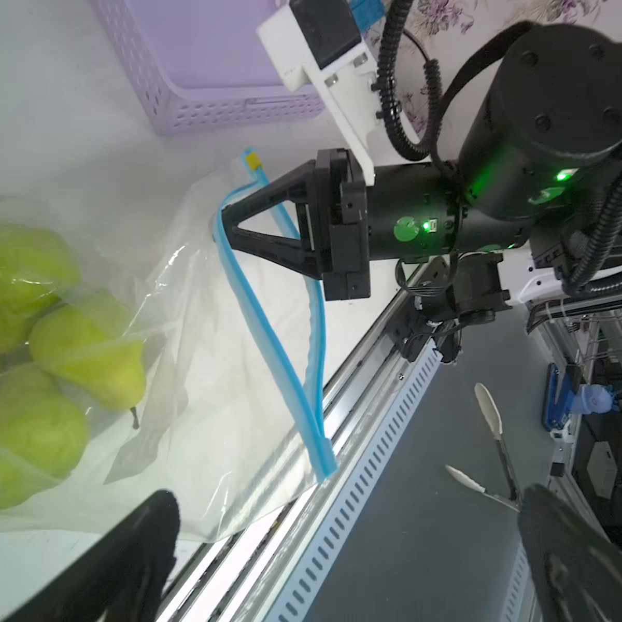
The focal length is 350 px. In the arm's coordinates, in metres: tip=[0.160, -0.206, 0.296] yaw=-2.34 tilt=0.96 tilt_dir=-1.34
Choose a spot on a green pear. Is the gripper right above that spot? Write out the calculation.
Green pear: pixel (82, 346)
Going straight down, the gripper lands at: (156, 443)
Offset right in the image ~ -0.067 m
Offset up in the image ~ 0.068 m
Image right, in the arm's axes = (cos(yaw), sin(yaw)) = (cos(-2.34), sin(-2.34)) = (-0.696, -0.718)
Image up, in the arm's axes = (-sin(yaw), cos(yaw)) = (0.718, -0.696)
Move = offset right * image right + offset up * image up = -0.067 * (-0.696, -0.718) + 0.068 * (0.718, -0.696) = (0.095, 0.001) m
Target = tip + move = (0.160, -0.206) + (0.095, 0.001) = (0.255, -0.205) m
Length of the move = sqrt(0.095**2 + 0.001**2) = 0.095 m
Lined up (within 0.02 m)? 0.095 >= 0.02, so no
